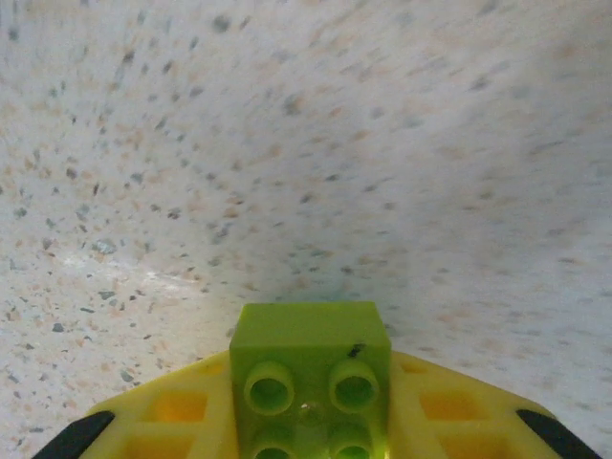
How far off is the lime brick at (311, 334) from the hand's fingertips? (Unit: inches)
0.8 inches.

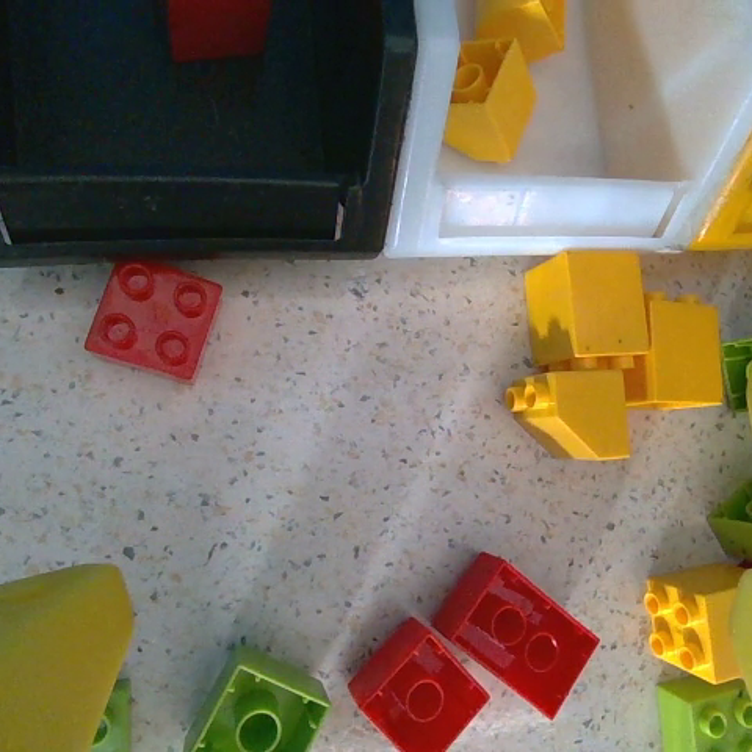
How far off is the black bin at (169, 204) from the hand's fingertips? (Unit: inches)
5.2 inches.

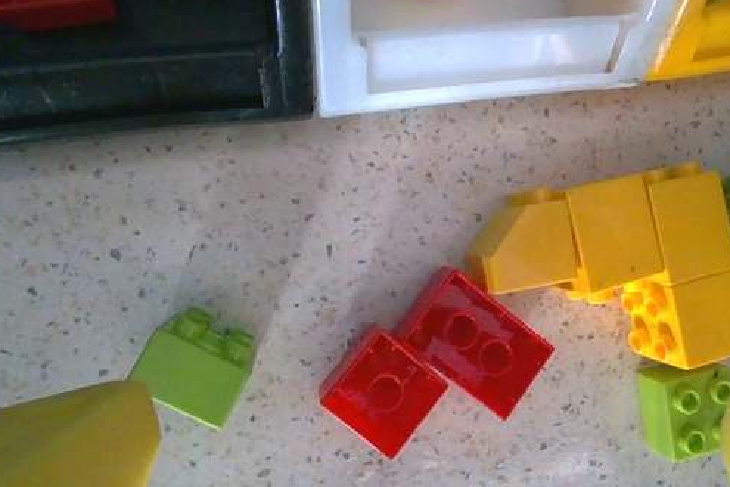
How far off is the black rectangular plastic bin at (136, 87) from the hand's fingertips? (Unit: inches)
5.2 inches.

